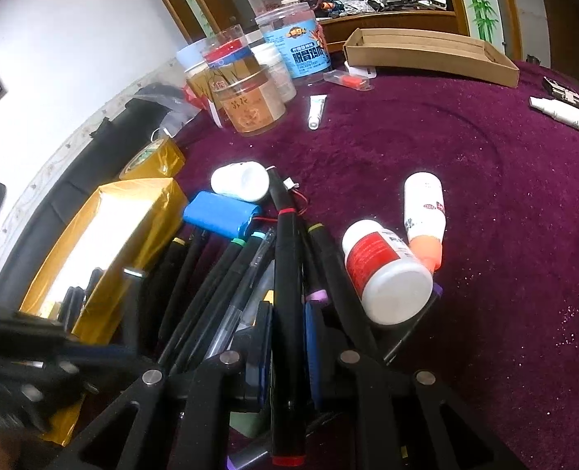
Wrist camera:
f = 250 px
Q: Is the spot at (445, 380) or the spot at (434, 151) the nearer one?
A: Should be the spot at (445, 380).
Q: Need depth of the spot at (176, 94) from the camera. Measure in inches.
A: Roughly 43.3in from the viewpoint.
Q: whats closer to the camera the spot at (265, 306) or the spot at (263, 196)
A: The spot at (265, 306), it seems.
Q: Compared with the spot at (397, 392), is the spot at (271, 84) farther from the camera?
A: Yes.
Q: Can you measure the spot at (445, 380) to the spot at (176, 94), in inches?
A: Somewhere around 57.9in.
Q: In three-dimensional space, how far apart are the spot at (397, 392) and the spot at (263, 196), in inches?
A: Roughly 7.0in in a straight line.
